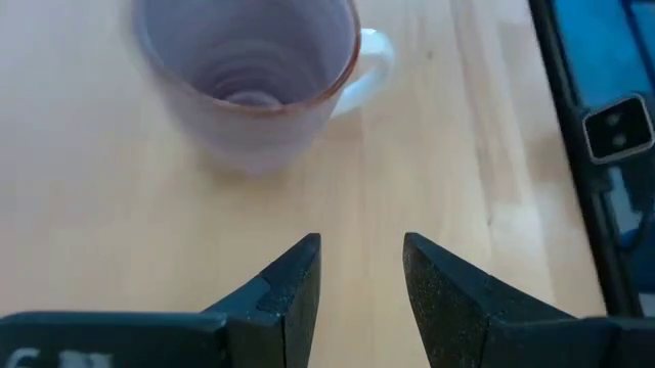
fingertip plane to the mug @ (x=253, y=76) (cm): 11.2
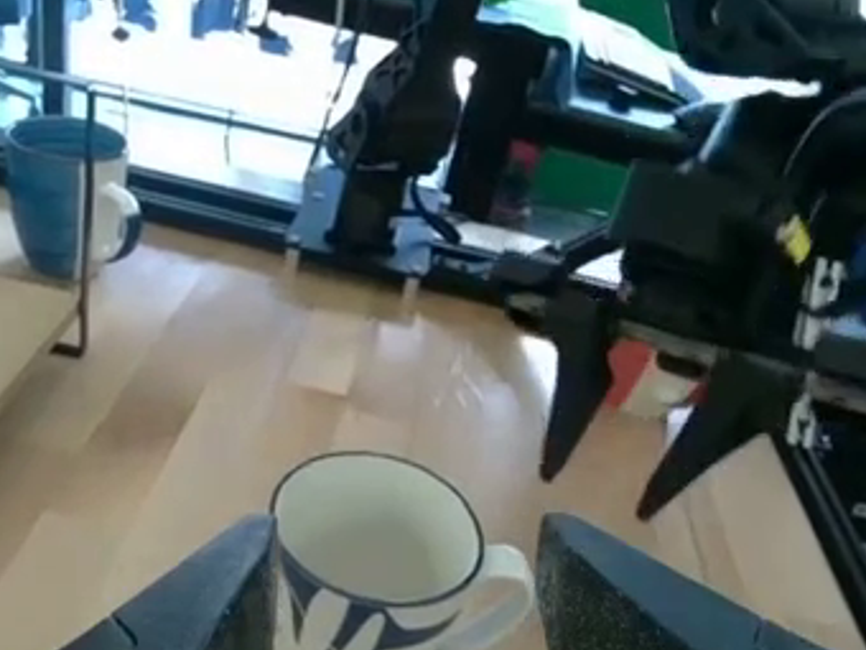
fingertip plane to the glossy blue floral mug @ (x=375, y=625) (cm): 14.1
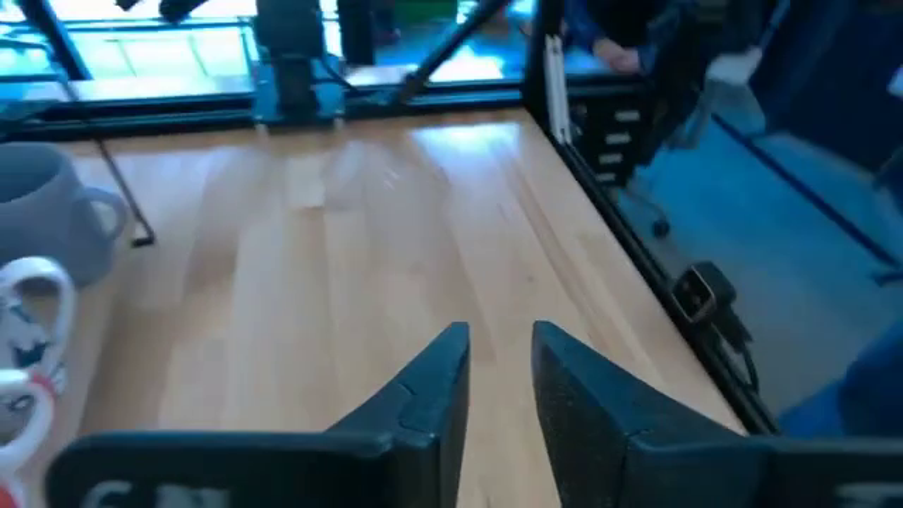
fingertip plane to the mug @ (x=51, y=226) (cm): 22.9
